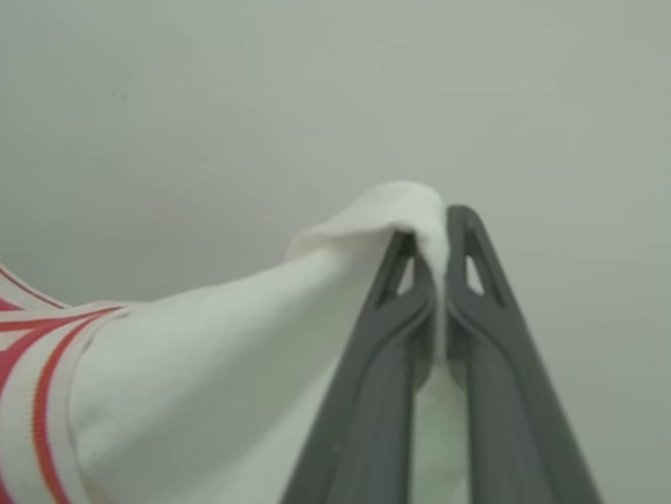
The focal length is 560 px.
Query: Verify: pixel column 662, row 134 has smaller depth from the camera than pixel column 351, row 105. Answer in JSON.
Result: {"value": true}
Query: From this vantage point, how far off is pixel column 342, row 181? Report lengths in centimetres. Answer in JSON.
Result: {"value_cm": 54.5}
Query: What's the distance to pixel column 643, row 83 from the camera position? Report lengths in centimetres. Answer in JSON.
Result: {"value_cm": 40.0}
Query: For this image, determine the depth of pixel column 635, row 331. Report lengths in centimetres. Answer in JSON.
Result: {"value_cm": 47.4}
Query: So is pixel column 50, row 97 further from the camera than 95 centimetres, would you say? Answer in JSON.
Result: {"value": false}
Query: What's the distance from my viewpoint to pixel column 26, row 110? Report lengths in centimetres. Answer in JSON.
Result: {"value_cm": 67.4}
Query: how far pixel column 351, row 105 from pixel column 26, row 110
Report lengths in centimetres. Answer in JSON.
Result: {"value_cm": 39.7}
